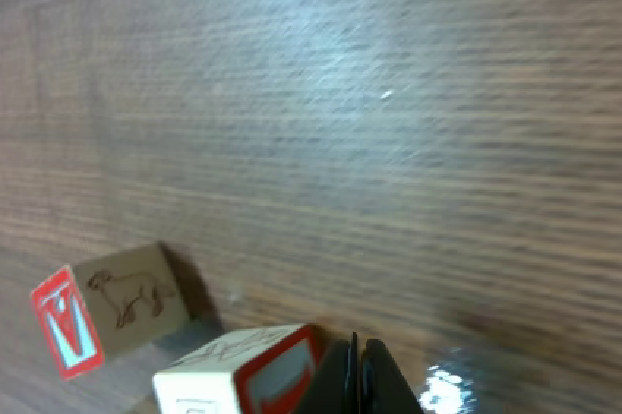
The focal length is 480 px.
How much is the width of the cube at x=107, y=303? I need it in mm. 27
